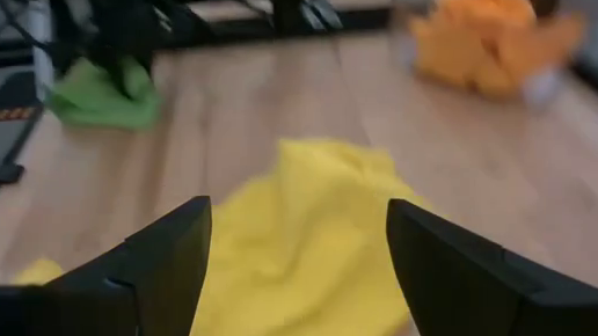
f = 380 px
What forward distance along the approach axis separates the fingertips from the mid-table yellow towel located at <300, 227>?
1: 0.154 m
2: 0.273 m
1

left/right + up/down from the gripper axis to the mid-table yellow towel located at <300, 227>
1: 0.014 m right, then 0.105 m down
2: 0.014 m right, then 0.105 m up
1

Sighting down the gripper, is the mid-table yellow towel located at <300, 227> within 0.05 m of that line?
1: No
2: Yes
1

